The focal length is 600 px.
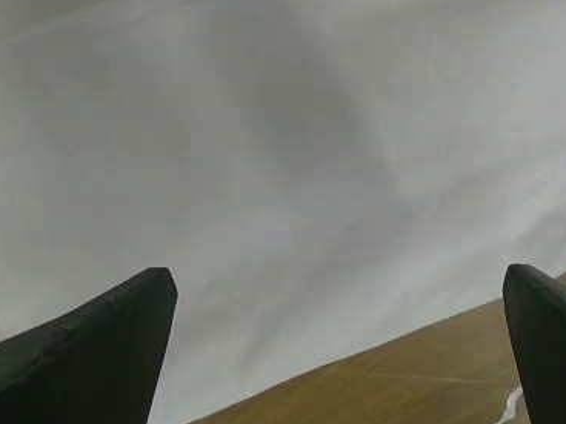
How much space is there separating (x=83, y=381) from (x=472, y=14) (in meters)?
0.143

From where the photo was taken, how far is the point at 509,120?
7.19 inches

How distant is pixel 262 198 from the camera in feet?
0.659

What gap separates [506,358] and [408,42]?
0.426 feet

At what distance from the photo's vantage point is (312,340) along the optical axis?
0.716ft

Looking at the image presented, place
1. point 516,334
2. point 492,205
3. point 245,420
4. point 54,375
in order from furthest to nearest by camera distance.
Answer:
point 245,420
point 492,205
point 516,334
point 54,375

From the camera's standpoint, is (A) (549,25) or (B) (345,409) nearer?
(A) (549,25)

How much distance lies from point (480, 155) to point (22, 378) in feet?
0.489

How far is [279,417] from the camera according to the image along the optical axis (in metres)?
0.238

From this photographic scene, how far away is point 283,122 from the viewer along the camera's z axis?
191mm

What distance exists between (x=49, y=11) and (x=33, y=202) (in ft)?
0.202

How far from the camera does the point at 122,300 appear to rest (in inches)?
4.72

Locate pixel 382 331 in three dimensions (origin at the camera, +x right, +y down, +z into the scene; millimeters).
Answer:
(36, 43, 215)

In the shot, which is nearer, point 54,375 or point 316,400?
point 54,375

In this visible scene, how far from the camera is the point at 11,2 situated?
0.189 meters

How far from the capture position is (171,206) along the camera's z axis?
0.672ft

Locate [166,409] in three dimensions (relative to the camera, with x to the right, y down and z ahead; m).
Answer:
(-0.043, 0.073, 0.228)

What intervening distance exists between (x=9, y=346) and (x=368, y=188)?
0.407 ft

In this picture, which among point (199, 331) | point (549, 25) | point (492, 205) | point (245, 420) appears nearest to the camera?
point (549, 25)

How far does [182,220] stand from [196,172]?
18 mm

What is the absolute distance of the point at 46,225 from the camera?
20.8 centimetres

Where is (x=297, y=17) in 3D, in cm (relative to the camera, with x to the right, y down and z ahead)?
(0.5, -6.0, 18.1)

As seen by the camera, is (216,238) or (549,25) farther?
(216,238)
